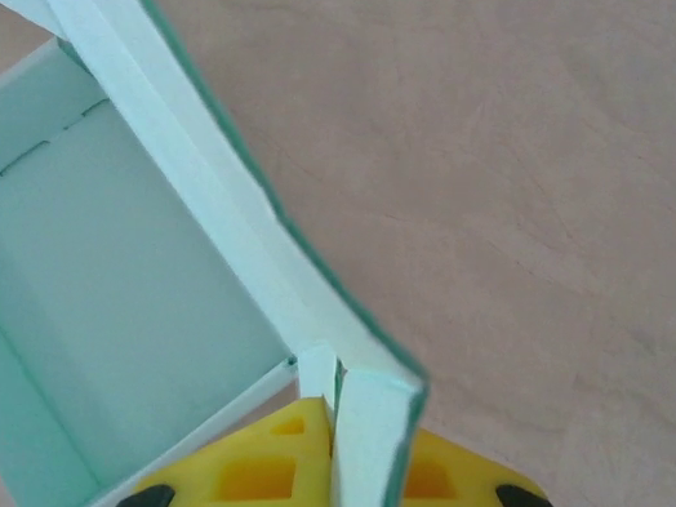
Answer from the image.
Input: Can you tell if the spot at pixel (653, 396) is more than 40 centimetres away from the camera? Return a boolean.
Output: False
Input: Tell me how far into the scene the spot at pixel (425, 163) sits, measured from the camera. Give it in cm. Roughly is fine.
Output: ~22 centimetres.
Input: Let me know the depth of the box at (87, 278). Give it in cm. Roughly is fine.
Output: ~21 centimetres.
Input: Tell me how far into the scene the spot at pixel (671, 283) sits, measured from the camera. Give it in cm. Roughly is fine.
Output: ~22 centimetres.
Input: How far from the camera would you say the spot at pixel (329, 30) is, in cm? Roughly is fine.
Output: ~23 centimetres.
